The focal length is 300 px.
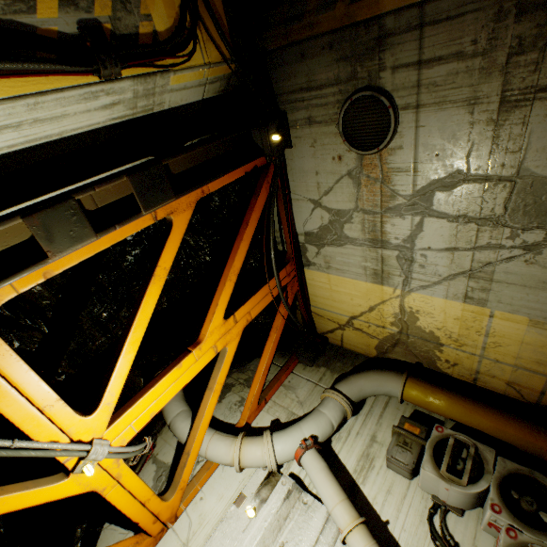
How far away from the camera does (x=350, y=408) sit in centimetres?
536

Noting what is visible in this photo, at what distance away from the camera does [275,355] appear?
7.50 meters

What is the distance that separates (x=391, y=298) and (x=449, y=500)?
10.1 feet

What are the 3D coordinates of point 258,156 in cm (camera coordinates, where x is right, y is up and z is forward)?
(-23, 182, 475)

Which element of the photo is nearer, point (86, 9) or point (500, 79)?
point (86, 9)

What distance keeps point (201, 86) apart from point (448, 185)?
11.4 ft

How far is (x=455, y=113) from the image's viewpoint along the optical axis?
11.6 feet

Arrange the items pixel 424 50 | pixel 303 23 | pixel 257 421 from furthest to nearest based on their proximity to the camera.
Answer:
pixel 257 421 > pixel 303 23 > pixel 424 50

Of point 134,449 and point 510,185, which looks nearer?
point 510,185

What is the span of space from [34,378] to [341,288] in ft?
16.4

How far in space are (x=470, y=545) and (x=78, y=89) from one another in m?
7.05

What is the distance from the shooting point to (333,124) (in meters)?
4.46

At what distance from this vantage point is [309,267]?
21.1 feet

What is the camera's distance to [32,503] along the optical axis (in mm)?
3158

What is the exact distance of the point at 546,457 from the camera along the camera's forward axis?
14.0ft

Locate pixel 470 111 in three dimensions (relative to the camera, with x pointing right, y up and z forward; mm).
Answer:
(2223, 1825, 3448)

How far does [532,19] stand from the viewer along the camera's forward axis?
2.83 m

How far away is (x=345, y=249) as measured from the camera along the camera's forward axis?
5571mm

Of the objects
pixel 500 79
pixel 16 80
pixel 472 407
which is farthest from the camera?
pixel 472 407

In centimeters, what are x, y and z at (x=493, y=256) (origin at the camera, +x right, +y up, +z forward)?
(299, 23, 411)

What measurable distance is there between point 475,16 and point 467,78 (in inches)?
20.5

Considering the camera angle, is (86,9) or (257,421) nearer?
(86,9)

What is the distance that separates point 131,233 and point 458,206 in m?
4.15
